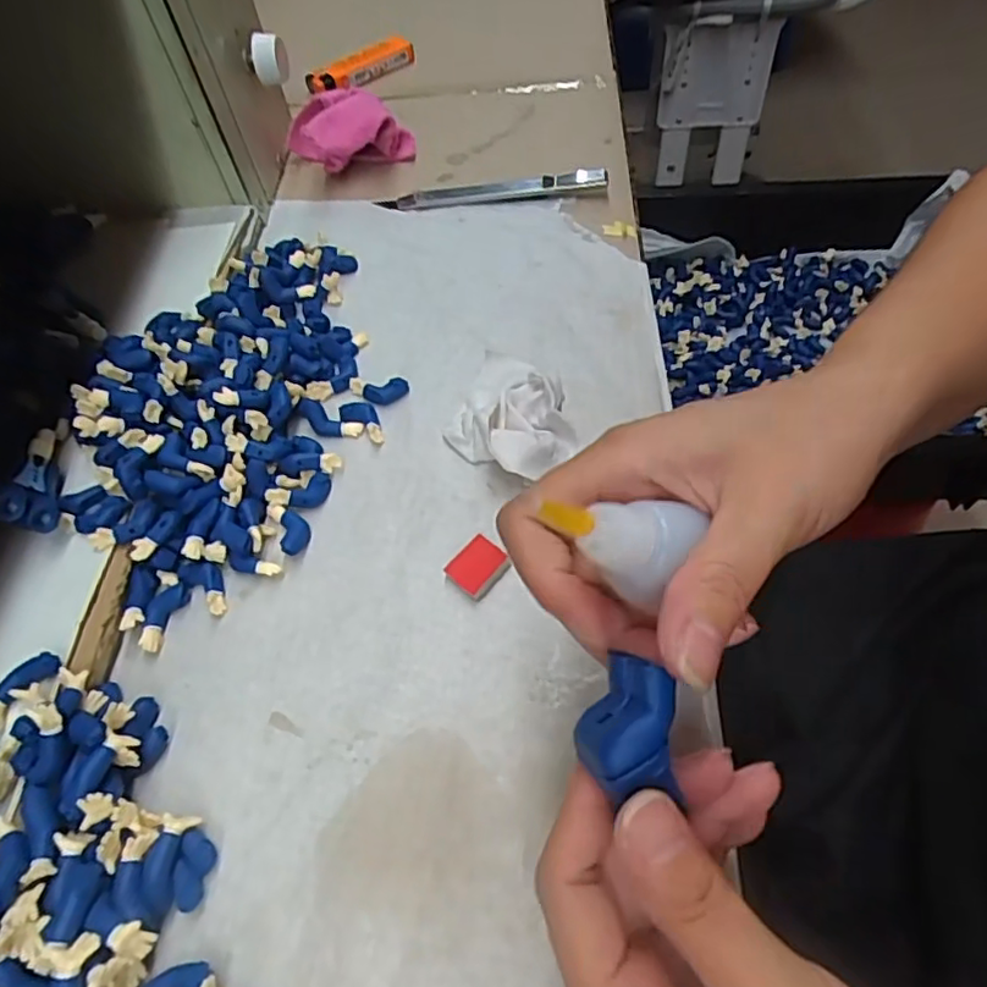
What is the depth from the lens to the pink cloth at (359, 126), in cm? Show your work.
Edges: (290, 152), (411, 132)
Actual size across the view ≈ 7.6 cm
Size in pixels = √((411 − 290)² + (152 − 132)²) = 123 px
Focal length ≈ 700 px
Depth = focal length × actual size ÷ size in pixels = 700 × 7.6 ÷ 123 = 43.3 cm
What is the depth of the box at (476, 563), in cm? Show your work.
Edges: (498, 546), (458, 588)
Actual size across the view ≈ 2.3 cm
Size in pixels = √((498 − 458)² + (588 − 546)²) = 58 px
Depth = focal length × actual size ÷ size in pixels = 700 × 2.3 ÷ 58 = 27.8 cm
